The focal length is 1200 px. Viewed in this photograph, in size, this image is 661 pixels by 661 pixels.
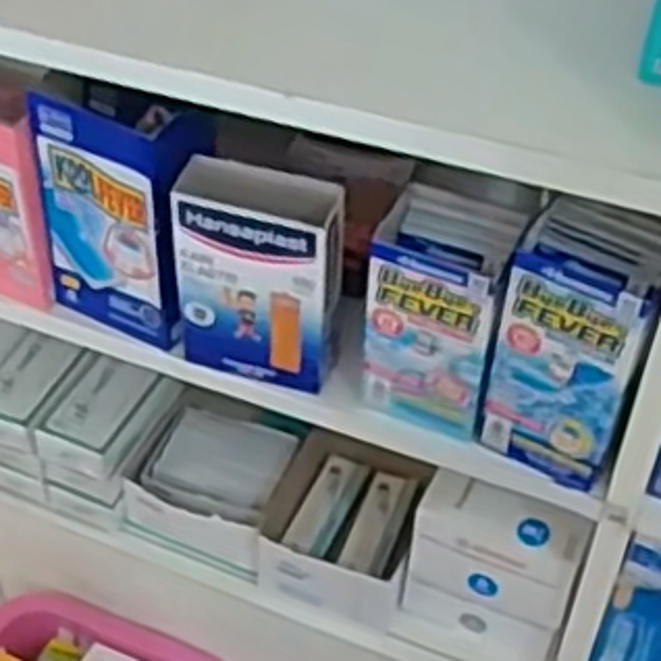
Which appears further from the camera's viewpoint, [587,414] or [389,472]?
[389,472]

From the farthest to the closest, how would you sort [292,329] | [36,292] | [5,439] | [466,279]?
[5,439] > [36,292] > [292,329] > [466,279]

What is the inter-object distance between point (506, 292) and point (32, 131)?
30.2 centimetres

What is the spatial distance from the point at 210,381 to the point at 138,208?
132 mm

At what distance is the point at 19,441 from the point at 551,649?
1.367ft

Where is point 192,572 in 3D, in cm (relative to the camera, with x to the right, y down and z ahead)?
(-10.9, 19.2, 94.0)

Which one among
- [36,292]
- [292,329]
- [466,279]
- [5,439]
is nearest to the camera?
[466,279]

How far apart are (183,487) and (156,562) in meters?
0.068

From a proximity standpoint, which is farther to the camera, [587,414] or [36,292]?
[36,292]

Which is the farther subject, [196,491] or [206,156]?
[196,491]

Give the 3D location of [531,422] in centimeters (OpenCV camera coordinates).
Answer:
(11.5, 5.4, 70.8)

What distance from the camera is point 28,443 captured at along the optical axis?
2.935 ft

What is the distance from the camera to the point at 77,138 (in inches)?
28.37

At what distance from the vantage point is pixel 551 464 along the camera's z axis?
718 millimetres

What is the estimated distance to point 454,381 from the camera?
713 millimetres

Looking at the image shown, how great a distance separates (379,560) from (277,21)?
1.315 feet

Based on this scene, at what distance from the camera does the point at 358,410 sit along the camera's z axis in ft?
2.556

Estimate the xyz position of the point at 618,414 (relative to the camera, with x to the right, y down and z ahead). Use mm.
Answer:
(155, 46, 672)

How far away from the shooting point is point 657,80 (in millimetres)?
629

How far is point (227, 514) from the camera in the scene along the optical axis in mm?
897

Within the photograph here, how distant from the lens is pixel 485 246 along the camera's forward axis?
71.1cm

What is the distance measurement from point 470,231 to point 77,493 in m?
0.402

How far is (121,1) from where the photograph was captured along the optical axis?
0.793 m
